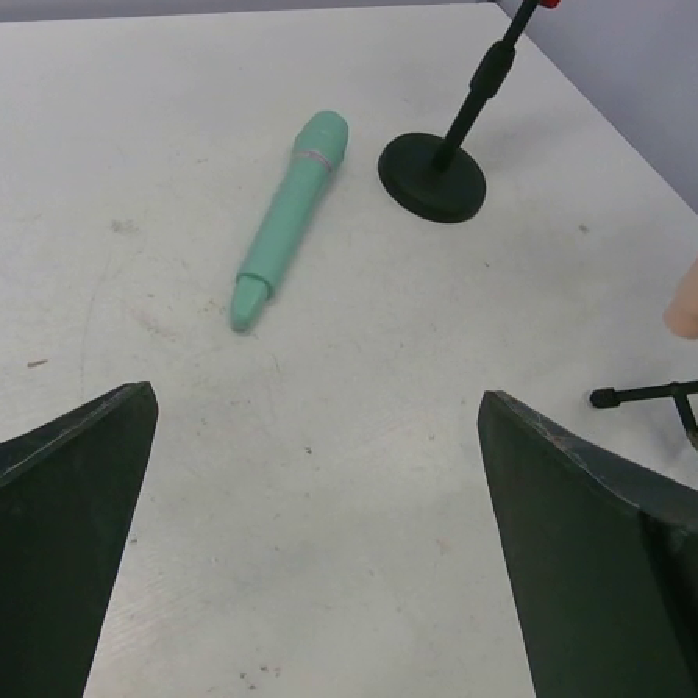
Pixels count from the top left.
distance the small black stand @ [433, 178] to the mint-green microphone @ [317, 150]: 5 inches.
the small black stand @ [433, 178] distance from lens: 23 inches.
